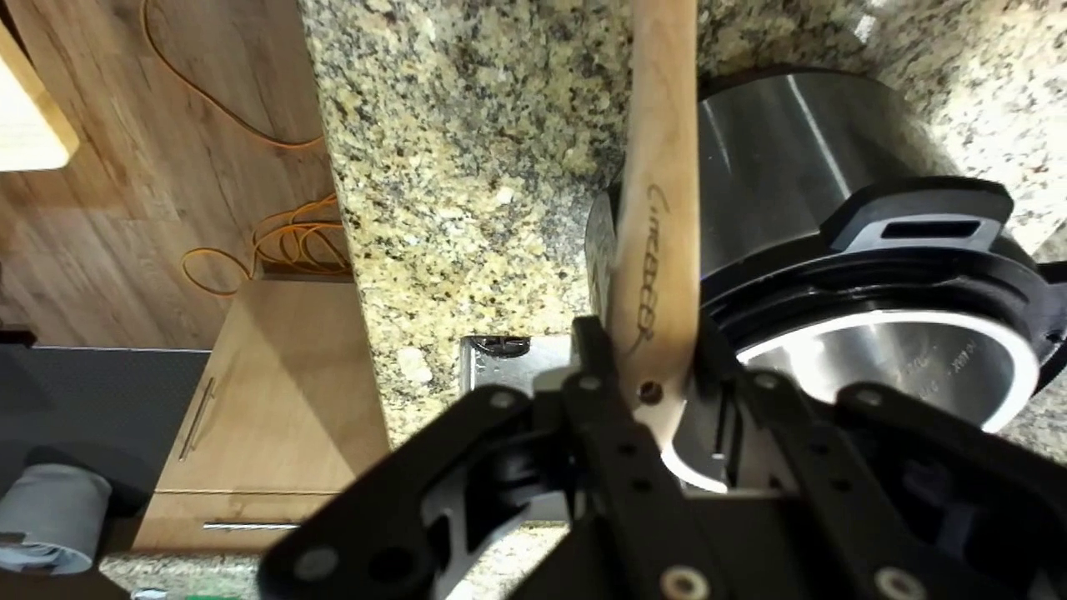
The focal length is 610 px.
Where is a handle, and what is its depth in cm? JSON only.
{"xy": [662, 192], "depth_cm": 15.8}
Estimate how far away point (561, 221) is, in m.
0.511
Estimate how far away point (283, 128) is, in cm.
143.5
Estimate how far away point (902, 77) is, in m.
0.418
